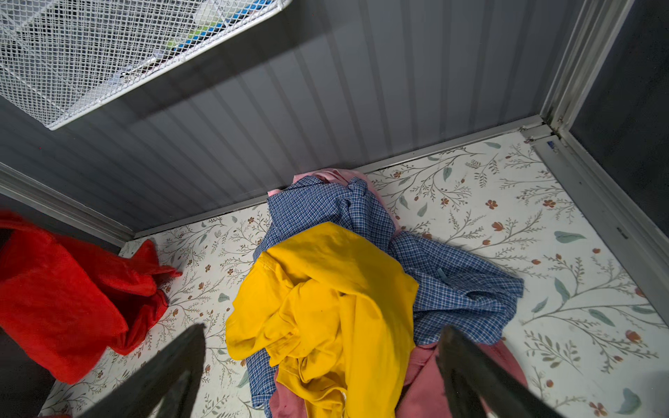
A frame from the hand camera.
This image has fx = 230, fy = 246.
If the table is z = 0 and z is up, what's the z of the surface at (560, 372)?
0.0 cm
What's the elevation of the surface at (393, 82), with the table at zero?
15.3 cm
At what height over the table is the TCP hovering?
30.6 cm
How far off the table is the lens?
40.5 cm
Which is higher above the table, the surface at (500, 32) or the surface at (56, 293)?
The surface at (56, 293)
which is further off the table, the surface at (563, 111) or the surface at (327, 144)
The surface at (327, 144)
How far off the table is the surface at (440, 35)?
19.8 cm
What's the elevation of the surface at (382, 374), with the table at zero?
12.1 cm
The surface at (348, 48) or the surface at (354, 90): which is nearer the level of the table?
The surface at (354, 90)
